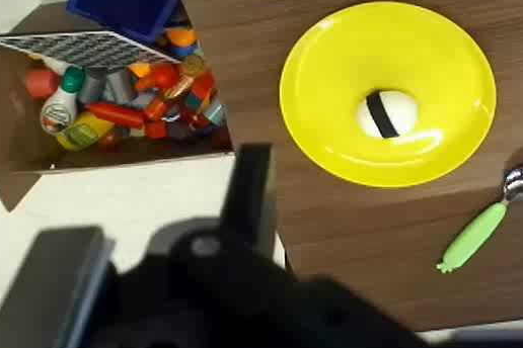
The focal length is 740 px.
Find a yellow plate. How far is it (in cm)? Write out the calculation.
Position in the image: (383, 46)
Edge pixels: (280, 94), (495, 94)
Apparent size = 495 − 280 = 215 px
Real size ≈ 19.0 cm
Distance = focal length × real size ÷ apparent size = 740 × 19.0 ÷ 215 = 65.4 cm
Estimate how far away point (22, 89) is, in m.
1.48
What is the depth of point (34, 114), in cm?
150.0
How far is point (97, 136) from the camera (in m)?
1.53
